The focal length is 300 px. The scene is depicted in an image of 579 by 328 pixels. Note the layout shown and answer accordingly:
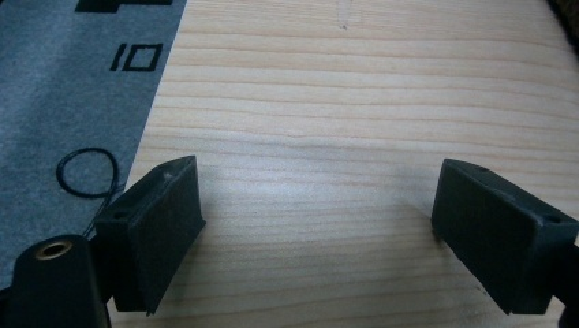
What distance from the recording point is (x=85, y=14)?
3.481 ft

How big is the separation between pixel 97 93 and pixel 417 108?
102.4cm

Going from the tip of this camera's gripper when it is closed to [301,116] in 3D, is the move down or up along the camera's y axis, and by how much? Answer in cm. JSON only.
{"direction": "up", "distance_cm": 2.7}

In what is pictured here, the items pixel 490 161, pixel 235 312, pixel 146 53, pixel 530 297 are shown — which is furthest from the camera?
pixel 146 53

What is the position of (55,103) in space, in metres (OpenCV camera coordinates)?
(-0.704, -0.184, 0.884)

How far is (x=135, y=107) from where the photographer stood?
0.879 metres

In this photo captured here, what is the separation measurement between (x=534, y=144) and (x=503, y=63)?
4.3cm

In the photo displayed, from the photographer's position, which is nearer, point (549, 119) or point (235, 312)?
point (235, 312)

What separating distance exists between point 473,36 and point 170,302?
172mm

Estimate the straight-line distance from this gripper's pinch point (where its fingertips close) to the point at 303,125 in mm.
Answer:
24

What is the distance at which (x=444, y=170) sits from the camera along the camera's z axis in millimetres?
84

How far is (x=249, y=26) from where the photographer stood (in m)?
0.144

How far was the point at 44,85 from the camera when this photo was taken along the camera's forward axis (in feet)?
3.002

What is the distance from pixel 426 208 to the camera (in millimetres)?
104

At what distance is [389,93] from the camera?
0.415 feet

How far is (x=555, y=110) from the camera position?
12.3 cm

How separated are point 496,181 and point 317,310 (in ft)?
0.200

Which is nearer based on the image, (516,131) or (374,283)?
(374,283)

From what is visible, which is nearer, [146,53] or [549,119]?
[549,119]

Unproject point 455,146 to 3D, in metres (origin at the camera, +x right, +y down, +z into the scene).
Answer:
(0.065, -0.007, 0.115)

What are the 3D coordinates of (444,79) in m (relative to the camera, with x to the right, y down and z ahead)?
(0.068, -0.037, 0.130)

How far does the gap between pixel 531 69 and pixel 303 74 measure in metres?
0.104

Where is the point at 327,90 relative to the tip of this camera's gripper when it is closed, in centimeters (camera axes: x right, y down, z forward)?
(0.6, -3.9, 1.3)

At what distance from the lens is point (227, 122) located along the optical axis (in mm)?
120

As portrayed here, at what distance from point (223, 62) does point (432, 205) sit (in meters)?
0.105

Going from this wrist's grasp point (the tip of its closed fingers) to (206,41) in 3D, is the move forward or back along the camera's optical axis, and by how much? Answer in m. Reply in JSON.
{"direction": "forward", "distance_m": 0.026}

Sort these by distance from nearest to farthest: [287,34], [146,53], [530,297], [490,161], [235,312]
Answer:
[530,297] < [235,312] < [490,161] < [287,34] < [146,53]
